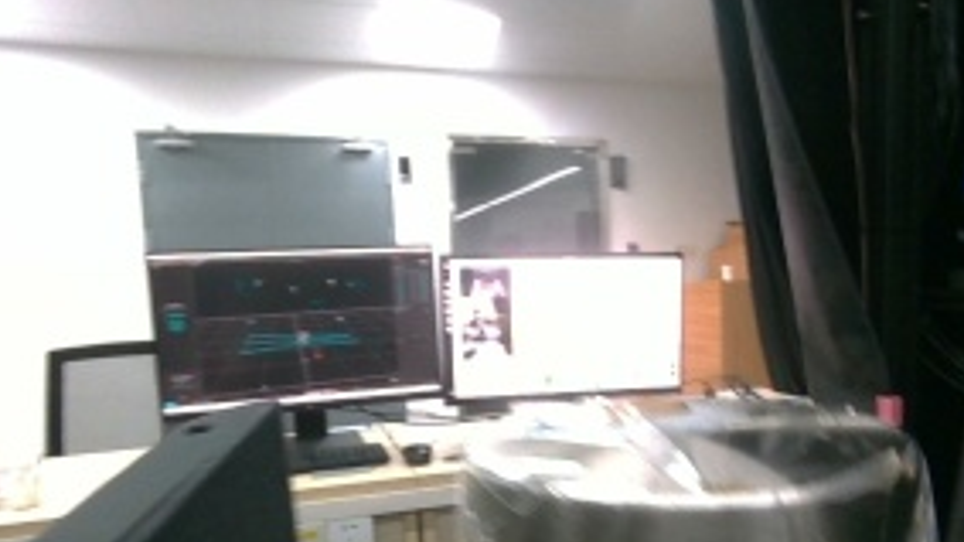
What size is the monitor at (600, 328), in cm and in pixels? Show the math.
Actual size ≈ 57.0 cm
Edges: (448, 332), (683, 327)
Size in the image = √((683 - 448)² + (332 - 327)²) = 235 px
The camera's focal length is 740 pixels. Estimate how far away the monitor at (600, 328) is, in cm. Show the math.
Depth = focal length × actual size / size in the image = 740 × 57.0 / 235 = 179.5 cm
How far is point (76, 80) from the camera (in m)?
2.973
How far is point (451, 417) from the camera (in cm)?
183.8
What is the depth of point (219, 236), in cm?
299.5
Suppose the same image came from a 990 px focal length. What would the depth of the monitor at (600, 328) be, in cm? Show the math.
Depth = focal length × actual size / size in the image = 990 × 57.0 / 235 = 240.1 cm
